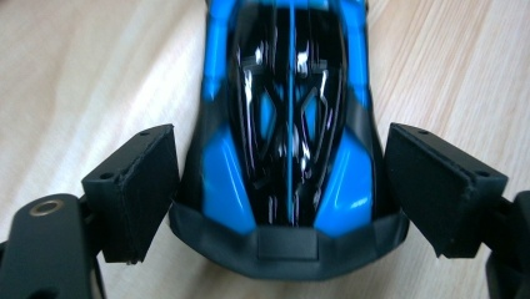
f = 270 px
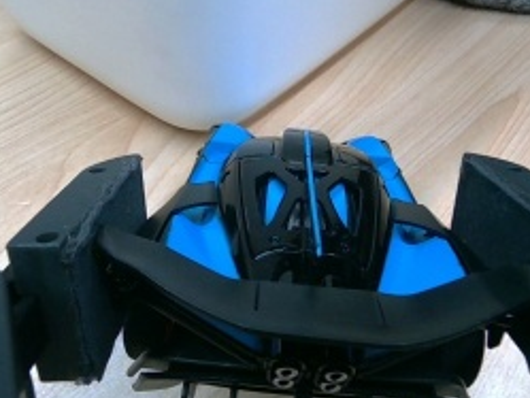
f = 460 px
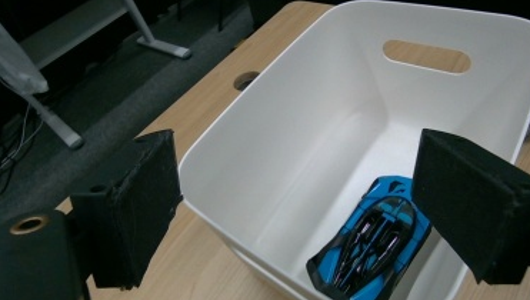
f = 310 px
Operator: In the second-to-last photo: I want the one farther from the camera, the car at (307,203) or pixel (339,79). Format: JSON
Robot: {"result": "pixel (339,79)"}
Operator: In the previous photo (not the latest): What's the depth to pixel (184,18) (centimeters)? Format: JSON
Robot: {"result_cm": 16.3}
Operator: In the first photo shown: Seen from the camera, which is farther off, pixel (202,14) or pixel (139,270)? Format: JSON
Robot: {"result": "pixel (202,14)"}
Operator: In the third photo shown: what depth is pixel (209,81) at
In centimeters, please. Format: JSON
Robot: {"result_cm": 53.3}
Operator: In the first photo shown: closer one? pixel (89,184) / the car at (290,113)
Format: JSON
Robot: {"result": "pixel (89,184)"}
